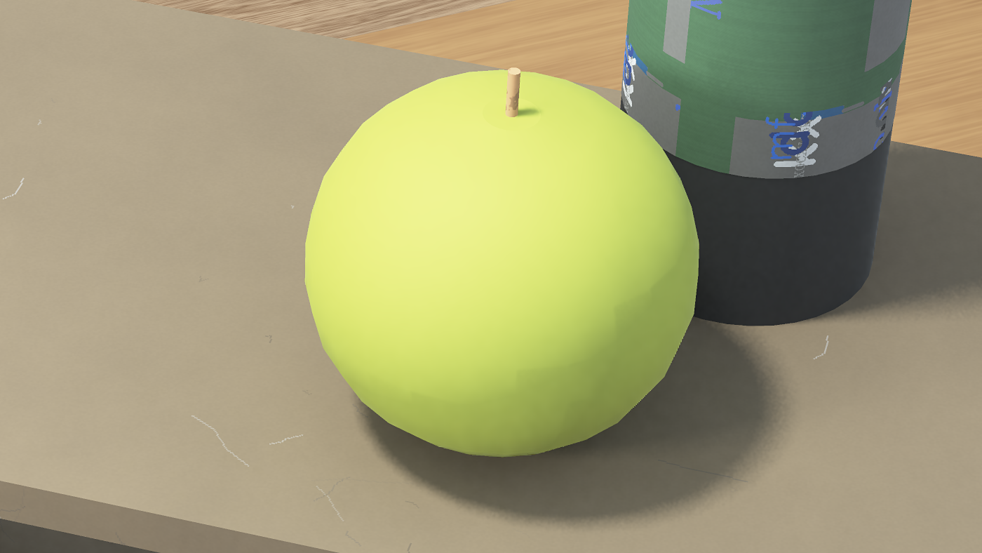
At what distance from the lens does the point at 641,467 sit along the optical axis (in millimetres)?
690

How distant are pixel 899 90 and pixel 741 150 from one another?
79.1 centimetres

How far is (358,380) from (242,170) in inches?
4.47

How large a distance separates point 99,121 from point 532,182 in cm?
16.7

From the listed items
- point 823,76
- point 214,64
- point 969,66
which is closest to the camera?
point 823,76

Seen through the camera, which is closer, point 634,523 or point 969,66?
point 634,523

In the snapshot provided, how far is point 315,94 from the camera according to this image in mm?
793

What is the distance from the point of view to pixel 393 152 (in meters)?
0.657

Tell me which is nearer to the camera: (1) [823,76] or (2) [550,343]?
(2) [550,343]

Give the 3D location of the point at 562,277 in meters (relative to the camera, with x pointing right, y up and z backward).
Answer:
(0.014, 0.000, -0.643)

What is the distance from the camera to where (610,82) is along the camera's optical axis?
1474 mm

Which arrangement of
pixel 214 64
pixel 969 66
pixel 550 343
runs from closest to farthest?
pixel 550 343, pixel 214 64, pixel 969 66

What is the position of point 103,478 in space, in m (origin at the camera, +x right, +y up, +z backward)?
(-0.079, -0.041, -0.679)

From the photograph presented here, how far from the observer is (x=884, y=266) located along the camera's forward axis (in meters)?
0.750

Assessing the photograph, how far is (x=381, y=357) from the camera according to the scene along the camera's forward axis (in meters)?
0.656

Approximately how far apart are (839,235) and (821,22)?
0.059 meters

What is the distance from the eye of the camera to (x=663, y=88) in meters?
0.704

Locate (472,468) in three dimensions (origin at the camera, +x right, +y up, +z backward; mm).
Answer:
(-4, -40, -687)

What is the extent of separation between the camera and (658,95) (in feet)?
2.316

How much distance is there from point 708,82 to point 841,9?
0.107 feet

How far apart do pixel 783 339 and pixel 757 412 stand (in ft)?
0.086

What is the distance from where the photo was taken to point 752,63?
68.8cm
